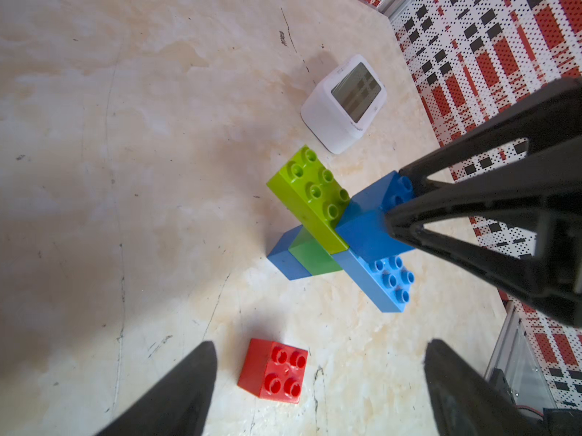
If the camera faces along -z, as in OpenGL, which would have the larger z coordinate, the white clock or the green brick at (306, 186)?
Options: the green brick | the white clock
the green brick
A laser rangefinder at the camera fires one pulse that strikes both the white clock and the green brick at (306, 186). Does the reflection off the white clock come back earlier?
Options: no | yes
no
